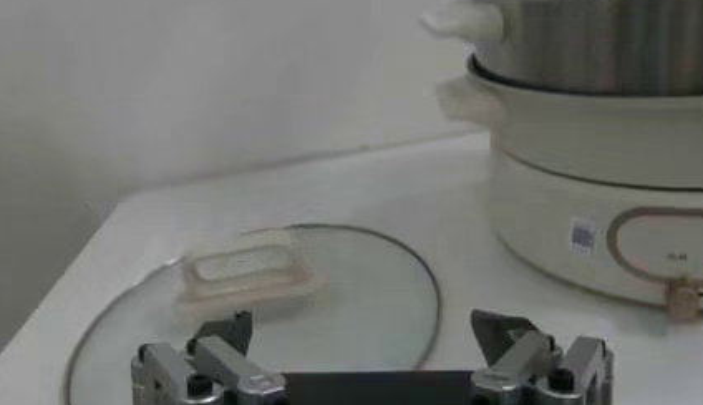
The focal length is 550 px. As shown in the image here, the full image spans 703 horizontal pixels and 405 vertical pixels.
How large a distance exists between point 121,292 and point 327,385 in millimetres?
377

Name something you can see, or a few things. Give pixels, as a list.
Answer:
- glass cover (357, 297)

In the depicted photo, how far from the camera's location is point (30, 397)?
0.378 metres

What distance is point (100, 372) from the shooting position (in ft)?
1.275

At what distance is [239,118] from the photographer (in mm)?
696

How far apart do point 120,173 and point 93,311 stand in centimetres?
29.6

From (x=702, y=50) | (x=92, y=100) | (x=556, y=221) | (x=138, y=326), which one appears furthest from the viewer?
(x=92, y=100)

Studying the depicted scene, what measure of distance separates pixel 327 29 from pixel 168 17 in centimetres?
19.1

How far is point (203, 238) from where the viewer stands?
1.854 ft

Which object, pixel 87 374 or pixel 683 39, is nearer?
pixel 683 39

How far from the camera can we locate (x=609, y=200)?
33.9cm

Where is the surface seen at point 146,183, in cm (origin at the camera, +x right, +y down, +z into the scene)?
(-27.7, -2.6, 72.6)

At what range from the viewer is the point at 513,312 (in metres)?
0.384

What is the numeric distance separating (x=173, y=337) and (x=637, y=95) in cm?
35.1

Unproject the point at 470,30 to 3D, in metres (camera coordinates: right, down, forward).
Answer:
(0.078, -0.114, 0.361)

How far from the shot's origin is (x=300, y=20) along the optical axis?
0.649 metres

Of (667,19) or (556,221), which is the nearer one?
(667,19)

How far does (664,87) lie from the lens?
29.1 centimetres
